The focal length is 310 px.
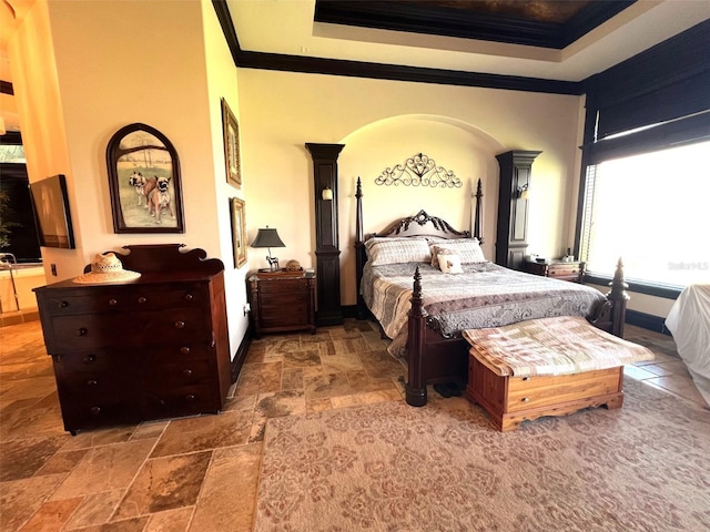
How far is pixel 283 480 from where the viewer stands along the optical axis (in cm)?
164

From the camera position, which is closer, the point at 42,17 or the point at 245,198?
the point at 42,17

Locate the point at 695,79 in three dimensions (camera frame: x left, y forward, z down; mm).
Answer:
(-3569, 3221, -1962)

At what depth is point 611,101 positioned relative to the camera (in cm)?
397

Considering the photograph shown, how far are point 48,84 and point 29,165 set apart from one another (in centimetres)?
91

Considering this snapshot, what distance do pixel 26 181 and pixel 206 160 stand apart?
5.77 m

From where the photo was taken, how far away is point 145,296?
1.97 meters

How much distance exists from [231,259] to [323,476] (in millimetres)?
1937

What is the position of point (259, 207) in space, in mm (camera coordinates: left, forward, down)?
(1171, 3746, -711)

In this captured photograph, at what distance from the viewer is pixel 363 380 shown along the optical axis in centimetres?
264

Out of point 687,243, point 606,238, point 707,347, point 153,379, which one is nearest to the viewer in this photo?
point 153,379

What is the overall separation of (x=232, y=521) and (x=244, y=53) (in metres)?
4.10

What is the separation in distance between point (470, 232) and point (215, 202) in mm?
3514

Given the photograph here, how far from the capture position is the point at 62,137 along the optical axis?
2154mm

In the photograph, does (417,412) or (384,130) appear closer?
(417,412)

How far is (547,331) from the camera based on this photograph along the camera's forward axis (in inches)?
89.2

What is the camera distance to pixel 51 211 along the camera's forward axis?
93.9 inches

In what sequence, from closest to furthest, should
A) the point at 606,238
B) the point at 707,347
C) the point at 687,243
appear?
the point at 707,347, the point at 687,243, the point at 606,238

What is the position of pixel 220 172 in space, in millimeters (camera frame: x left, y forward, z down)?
(1106, 2518, -769)

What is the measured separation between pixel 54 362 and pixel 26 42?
8.01ft

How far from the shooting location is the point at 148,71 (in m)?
2.14

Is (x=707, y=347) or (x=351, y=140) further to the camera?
(x=351, y=140)

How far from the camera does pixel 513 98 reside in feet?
13.8
